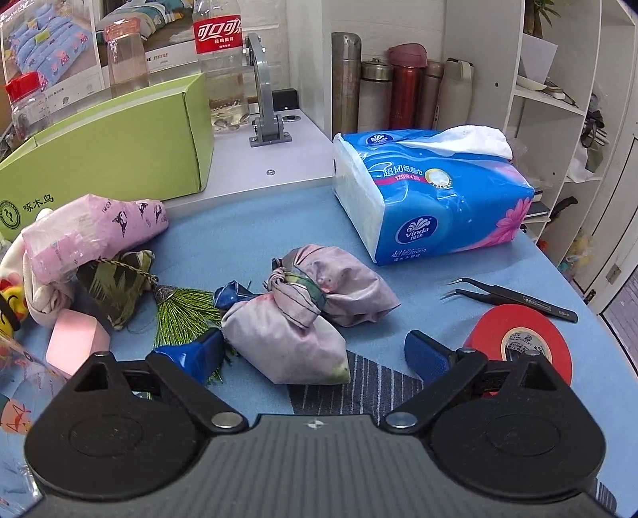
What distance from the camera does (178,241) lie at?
0.214 metres

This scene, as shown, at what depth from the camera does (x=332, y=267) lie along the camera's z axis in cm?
12.7

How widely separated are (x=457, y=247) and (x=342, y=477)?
0.182 meters

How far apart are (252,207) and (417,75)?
44.1cm

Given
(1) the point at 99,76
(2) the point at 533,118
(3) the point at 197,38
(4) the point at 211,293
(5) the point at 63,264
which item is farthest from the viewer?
(2) the point at 533,118

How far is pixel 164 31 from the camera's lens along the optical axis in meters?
0.321

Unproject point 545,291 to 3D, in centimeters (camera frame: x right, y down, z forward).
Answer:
(17.1, 2.3, 17.3)

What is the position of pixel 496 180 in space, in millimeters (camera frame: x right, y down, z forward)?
(125, -56, 173)

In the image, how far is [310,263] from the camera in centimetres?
12.8

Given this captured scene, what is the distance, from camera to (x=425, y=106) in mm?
498

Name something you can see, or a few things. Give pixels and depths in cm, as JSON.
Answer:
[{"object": "pink block", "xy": [76, 342], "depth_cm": 12.8}, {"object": "tassel", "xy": [178, 314], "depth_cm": 16.4}, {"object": "blue mat", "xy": [255, 230], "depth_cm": 22.0}, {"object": "tissue pack", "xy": [430, 203], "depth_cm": 15.7}]

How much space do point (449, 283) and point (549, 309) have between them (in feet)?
0.260

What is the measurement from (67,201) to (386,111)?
1.742 feet

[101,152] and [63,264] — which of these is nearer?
[63,264]

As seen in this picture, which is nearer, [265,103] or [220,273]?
[220,273]

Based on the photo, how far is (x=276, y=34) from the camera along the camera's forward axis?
0.393 m

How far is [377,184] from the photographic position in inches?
6.37

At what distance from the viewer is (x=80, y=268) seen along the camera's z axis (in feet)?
0.428
